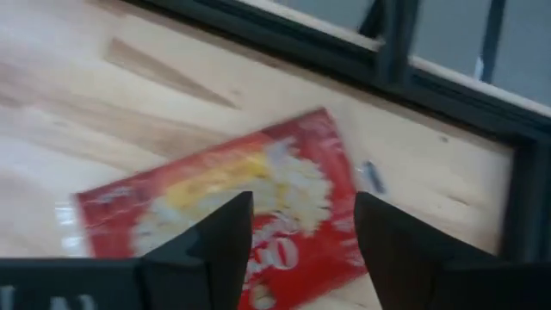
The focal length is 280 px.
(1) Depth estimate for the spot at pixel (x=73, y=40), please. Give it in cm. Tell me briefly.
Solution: It's about 19.4 cm away.
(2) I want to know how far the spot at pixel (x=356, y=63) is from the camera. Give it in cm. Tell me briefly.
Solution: 19.3 cm or so.
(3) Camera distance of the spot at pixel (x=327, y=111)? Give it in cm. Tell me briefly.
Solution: That's 18.1 cm.
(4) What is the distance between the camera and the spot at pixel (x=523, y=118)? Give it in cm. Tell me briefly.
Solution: Close to 18.5 cm.
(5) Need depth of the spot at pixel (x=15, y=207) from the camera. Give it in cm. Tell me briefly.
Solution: 16.3 cm from the camera.
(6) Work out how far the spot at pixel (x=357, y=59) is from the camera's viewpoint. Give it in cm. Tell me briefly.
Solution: Roughly 19.2 cm from the viewpoint.
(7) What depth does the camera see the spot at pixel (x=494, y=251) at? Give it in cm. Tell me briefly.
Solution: Approximately 17.1 cm.
